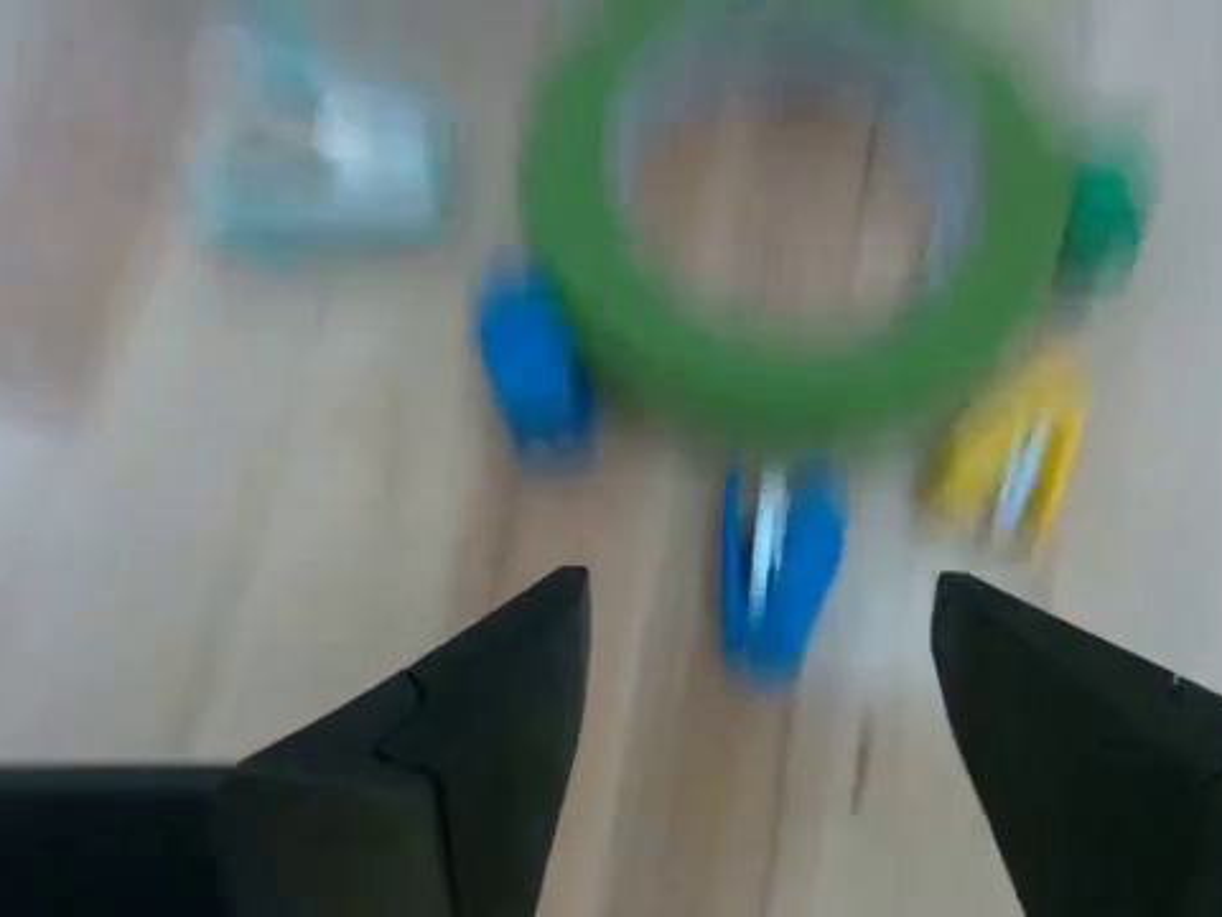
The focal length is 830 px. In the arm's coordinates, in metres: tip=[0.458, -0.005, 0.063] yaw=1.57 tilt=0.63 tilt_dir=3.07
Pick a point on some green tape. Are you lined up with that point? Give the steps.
Green tape: at (793, 215)
Spot straight below the gripper: (727, 635)
Gap right in the image ~ 0.017 m
Gap up in the image ~ 0.102 m
Image right, in the arm's axes = (cos(yaw), sin(yaw)) = (cos(1.57), sin(1.57)) = (0.001, 1.000)
Image up, in the arm's axes = (-sin(yaw), cos(yaw)) = (-1.000, 0.001)
Move = gap right * image right + gap up * image up = 0.017 * (0.001, 1.000) + 0.102 * (-1.000, 0.001) = (-0.102, 0.017) m
Goal = tip + move = (0.458, -0.005) + (-0.102, 0.017) = (0.356, 0.012) m
Length of the move = sqrt((-0.102)**2 + 0.017**2) = 0.103 m
Lined up (within 0.02 m)? 0.103 >= 0.02, so no
